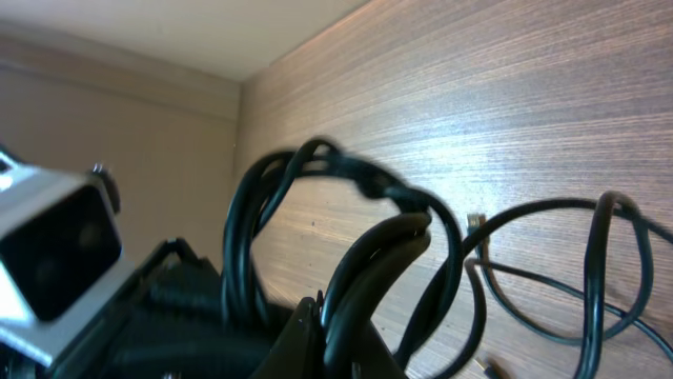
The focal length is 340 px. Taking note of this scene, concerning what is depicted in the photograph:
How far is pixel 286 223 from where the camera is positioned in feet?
2.255

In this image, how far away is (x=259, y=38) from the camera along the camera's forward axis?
701 millimetres

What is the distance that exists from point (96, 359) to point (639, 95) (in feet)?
1.202

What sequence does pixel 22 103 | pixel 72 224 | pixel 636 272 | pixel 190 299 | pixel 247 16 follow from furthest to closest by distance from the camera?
pixel 22 103, pixel 247 16, pixel 636 272, pixel 190 299, pixel 72 224

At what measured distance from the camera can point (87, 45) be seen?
77.5cm

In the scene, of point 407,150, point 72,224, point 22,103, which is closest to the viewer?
point 72,224

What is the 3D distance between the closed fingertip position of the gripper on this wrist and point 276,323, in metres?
0.054

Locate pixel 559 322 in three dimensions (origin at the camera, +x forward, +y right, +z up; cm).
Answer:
(28.1, 18.9, -11.1)

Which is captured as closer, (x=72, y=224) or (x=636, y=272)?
(x=72, y=224)

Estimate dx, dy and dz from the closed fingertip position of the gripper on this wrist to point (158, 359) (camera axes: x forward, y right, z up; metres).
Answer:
(0.030, -0.064, -0.028)

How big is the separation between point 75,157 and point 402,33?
0.775m

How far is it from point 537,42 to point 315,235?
0.417 m

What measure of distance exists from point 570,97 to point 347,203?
319 millimetres

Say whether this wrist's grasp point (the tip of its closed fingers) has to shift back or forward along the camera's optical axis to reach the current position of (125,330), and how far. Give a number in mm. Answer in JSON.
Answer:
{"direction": "forward", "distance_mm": 38}

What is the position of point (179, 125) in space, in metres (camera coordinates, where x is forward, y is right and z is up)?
(0.892, -0.403, 0.165)

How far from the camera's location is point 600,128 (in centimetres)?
27.0

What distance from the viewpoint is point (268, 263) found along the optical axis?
740mm

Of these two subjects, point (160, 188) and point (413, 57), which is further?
point (160, 188)

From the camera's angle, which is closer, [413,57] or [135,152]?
[413,57]

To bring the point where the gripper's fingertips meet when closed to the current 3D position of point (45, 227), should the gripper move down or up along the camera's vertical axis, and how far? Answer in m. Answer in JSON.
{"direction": "up", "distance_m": 0.021}

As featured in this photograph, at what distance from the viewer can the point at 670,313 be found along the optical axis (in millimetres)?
230

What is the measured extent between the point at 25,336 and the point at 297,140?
0.579 metres

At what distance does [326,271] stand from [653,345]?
40.1 centimetres

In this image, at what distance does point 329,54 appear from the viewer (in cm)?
61.1

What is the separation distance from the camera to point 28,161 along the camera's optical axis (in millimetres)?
741

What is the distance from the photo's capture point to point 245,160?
0.902 meters

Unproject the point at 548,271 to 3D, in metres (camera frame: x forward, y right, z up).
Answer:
(0.292, 0.186, -0.071)
